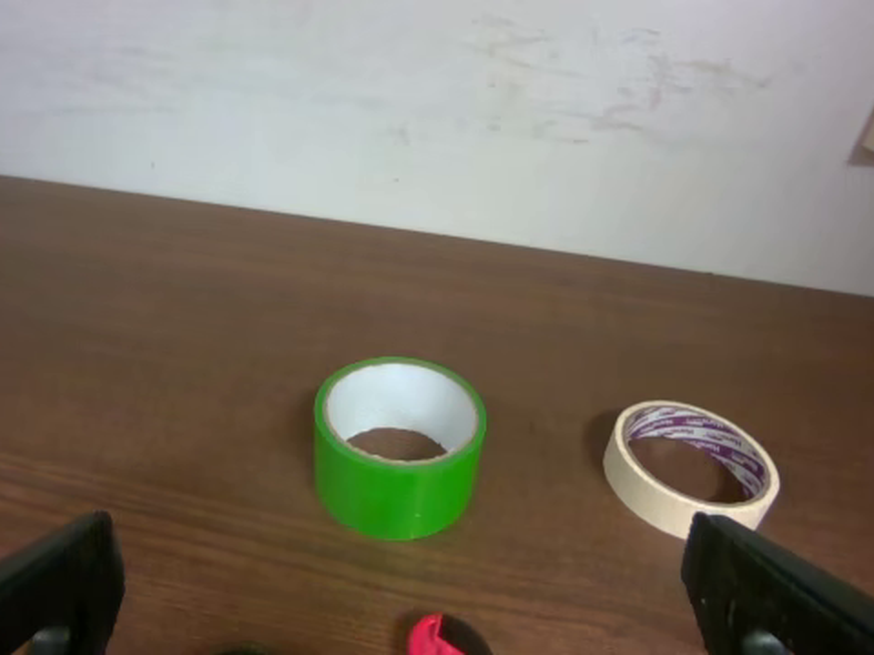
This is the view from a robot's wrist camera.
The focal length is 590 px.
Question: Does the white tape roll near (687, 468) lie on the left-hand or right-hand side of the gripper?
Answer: right

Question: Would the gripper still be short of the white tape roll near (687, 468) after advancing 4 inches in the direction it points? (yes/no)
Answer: yes

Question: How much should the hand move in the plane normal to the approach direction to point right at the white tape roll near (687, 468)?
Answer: right by 6.7 inches, down by 6.2 inches

